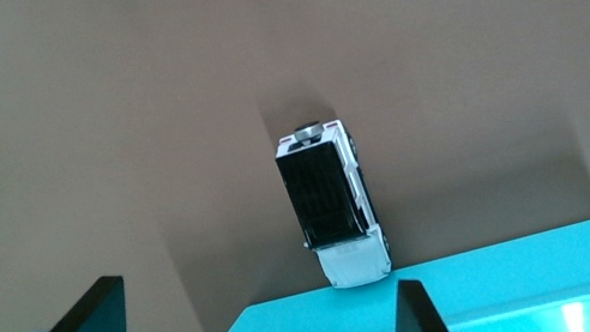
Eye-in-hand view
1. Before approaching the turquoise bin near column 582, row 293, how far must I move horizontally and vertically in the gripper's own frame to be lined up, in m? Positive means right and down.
0.169, 0.045
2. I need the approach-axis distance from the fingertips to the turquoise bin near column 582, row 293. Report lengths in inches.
3.2
